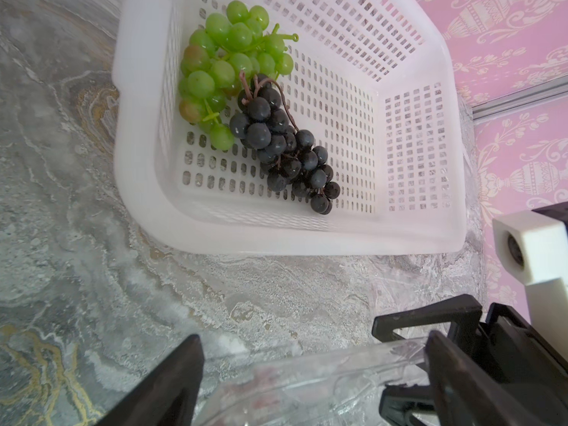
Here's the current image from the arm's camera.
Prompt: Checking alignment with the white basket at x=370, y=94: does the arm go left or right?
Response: right

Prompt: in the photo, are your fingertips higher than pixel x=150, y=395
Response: yes

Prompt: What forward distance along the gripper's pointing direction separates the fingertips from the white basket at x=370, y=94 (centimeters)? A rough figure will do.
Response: about 36 cm

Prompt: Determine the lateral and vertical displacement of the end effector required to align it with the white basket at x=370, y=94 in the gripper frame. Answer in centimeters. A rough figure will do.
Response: right by 8 cm and up by 4 cm

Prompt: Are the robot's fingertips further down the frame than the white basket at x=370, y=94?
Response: yes

